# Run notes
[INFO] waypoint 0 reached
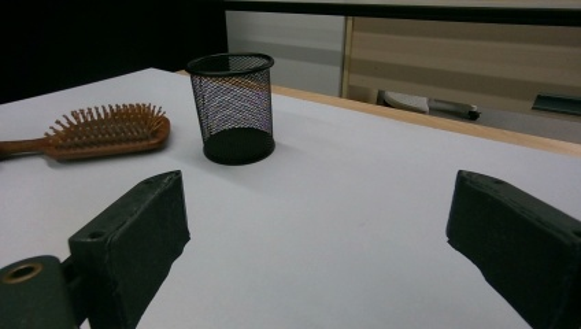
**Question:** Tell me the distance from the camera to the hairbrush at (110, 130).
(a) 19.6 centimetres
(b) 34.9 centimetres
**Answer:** b

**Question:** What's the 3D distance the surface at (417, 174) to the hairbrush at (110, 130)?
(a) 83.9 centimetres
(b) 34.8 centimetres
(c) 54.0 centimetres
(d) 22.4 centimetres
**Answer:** b

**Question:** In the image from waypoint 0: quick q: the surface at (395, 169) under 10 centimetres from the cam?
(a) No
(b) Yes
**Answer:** a

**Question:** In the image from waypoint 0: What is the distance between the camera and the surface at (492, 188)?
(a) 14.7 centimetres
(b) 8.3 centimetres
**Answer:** b

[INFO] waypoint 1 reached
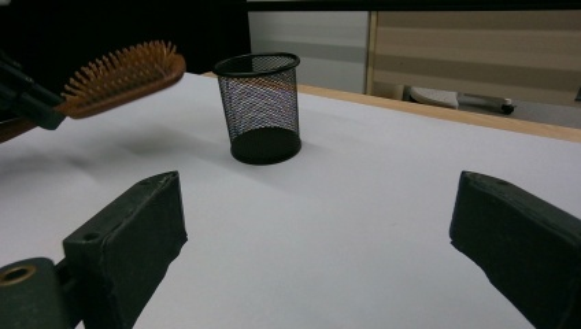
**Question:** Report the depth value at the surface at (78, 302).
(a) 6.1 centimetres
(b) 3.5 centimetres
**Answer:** a

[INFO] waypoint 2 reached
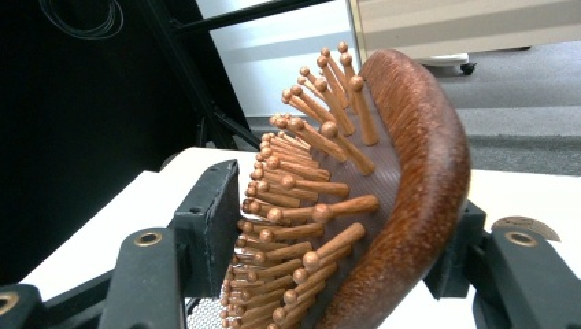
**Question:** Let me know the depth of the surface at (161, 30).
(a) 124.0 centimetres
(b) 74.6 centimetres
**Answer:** a

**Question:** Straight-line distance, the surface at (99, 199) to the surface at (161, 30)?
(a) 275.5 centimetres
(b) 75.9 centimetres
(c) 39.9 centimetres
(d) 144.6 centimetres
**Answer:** b

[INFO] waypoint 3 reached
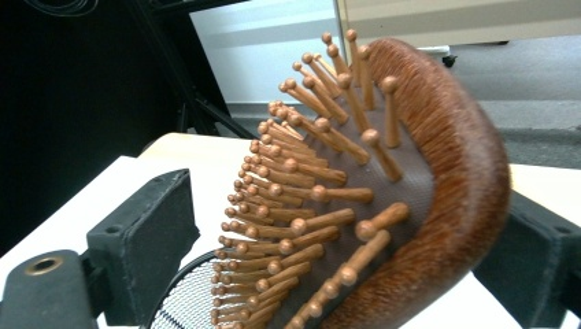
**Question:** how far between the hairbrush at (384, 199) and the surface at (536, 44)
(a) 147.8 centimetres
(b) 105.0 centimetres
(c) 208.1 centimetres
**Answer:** c

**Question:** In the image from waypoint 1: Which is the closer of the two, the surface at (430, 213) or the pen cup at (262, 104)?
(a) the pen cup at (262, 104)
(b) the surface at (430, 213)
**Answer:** b

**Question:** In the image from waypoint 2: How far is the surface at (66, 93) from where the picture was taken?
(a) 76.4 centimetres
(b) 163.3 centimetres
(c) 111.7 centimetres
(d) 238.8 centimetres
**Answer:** c

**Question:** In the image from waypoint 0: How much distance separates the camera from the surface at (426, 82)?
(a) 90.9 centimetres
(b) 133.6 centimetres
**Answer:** b

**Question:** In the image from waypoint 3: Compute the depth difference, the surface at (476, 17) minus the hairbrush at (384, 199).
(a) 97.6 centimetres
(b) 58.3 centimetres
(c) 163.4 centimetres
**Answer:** a

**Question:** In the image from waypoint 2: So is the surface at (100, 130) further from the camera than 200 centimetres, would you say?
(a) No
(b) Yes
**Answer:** a

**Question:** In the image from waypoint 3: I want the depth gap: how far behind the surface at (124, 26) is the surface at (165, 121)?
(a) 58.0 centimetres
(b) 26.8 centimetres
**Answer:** b

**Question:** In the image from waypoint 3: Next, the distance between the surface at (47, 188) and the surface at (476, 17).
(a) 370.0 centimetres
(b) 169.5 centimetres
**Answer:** b

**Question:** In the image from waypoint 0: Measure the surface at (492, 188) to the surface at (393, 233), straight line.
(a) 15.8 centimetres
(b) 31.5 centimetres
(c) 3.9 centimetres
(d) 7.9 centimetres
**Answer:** a

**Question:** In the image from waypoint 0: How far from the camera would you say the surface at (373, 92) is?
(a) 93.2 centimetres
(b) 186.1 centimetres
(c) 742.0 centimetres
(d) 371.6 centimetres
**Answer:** b

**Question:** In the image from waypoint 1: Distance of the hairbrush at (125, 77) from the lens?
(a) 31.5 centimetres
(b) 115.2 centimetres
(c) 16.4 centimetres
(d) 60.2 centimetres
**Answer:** a

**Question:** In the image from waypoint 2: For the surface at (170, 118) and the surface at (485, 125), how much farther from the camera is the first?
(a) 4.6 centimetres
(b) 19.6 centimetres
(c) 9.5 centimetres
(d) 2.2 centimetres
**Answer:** b

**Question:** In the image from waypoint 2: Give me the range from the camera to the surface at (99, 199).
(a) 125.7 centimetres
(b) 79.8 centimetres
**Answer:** a

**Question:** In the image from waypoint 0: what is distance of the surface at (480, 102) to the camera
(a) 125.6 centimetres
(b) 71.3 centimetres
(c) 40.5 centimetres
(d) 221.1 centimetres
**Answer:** a

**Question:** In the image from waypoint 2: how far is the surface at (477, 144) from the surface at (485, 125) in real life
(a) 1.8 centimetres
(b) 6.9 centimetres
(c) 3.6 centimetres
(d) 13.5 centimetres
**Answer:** d

